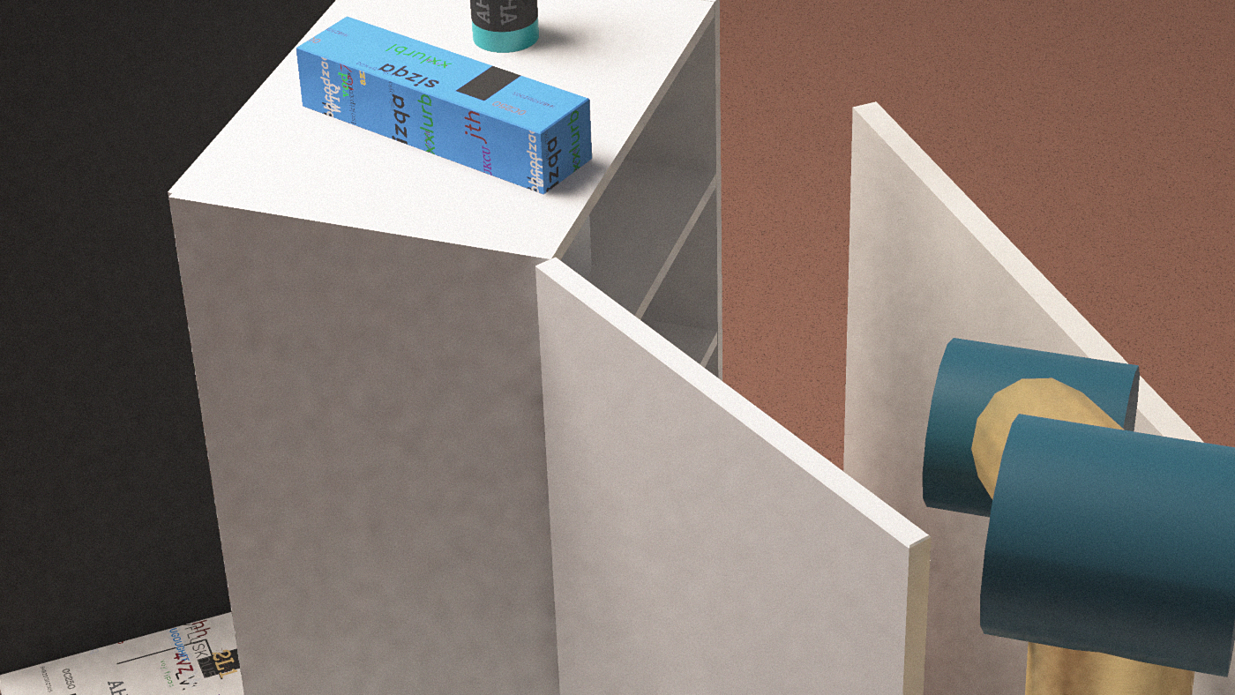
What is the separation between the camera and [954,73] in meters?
3.90

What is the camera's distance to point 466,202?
152.1 centimetres

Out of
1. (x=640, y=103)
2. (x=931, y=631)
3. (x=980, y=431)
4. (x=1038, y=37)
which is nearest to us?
(x=980, y=431)

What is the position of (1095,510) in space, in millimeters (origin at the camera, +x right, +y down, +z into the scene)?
(203, 69, 1125)

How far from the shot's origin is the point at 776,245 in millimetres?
3543

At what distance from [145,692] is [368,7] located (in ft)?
1.89

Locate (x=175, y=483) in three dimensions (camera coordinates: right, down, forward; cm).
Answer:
(-32.7, 10.1, 195.9)

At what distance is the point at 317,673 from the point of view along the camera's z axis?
5.667ft

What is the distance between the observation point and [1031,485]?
1.14 m

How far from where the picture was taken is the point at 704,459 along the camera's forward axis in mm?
1392

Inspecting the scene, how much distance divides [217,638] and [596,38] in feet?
2.02

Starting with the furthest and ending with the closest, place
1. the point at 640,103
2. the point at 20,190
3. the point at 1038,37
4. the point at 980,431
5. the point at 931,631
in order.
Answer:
1. the point at 1038,37
2. the point at 931,631
3. the point at 20,190
4. the point at 640,103
5. the point at 980,431

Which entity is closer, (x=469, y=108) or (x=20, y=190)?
(x=469, y=108)

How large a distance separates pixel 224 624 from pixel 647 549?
2.113 ft

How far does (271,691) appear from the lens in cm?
175.2

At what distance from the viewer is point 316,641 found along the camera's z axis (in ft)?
5.61

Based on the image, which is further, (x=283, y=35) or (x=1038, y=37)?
(x=1038, y=37)

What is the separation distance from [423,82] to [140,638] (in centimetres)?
65.5

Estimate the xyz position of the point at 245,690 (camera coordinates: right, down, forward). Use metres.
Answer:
(-0.248, 0.228, 1.760)

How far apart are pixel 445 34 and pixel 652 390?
1.235 feet

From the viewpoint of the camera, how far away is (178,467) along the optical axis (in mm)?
1952

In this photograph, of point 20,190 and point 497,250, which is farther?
point 20,190

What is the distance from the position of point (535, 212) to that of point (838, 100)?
238.5 cm
